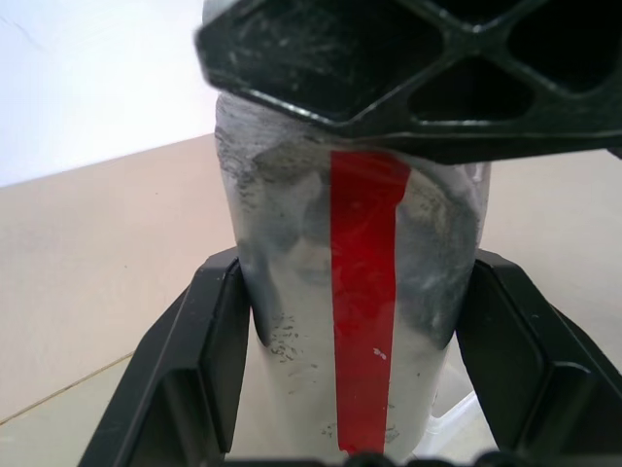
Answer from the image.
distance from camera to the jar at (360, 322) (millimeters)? Looks like 72 millimeters.
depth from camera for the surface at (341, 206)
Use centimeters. Estimated at 6.1 centimeters.
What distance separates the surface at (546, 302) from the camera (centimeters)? It's 6.8 centimeters away.
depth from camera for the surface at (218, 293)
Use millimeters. Maybe 74 millimeters.
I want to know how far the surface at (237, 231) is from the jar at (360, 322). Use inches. I'd say 1.1 inches.
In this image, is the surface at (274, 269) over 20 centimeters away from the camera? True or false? False.
